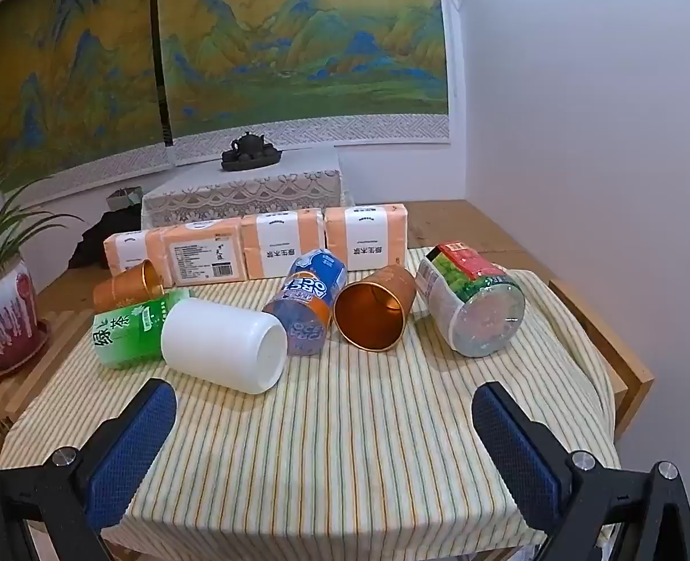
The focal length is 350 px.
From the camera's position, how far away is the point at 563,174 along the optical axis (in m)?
0.973

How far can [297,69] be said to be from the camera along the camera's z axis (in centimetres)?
150.2

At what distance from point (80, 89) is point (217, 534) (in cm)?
222.4

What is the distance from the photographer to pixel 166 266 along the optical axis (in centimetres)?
46.3

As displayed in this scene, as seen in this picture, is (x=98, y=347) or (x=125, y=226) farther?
(x=125, y=226)

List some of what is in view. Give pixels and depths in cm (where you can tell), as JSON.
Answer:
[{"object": "clear jar", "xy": [471, 303]}, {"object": "white cup", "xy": [223, 343], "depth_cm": 26.6}, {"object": "blue bottle", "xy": [306, 303], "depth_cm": 31.8}, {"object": "tabletop", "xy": [320, 455], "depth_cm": 24.0}, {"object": "green tea bottle", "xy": [132, 330], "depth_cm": 30.1}, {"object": "copper cup", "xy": [371, 310], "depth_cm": 37.4}]

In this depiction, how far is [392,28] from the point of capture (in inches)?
55.87

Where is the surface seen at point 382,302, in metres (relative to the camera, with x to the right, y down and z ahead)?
(0.041, 0.024, 0.383)

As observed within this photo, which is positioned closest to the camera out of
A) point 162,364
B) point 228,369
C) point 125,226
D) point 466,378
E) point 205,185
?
point 228,369

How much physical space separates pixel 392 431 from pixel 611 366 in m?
0.297

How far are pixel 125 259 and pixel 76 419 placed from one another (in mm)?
273

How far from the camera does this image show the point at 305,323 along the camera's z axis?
1.062 ft

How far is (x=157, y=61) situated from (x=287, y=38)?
2.271ft

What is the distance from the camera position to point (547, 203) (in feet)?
3.607

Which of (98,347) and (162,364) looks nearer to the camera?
(98,347)

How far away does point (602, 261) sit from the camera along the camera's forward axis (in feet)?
2.737

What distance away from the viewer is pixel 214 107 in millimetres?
1550

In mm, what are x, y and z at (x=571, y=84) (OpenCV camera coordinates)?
(719, -605, 803)
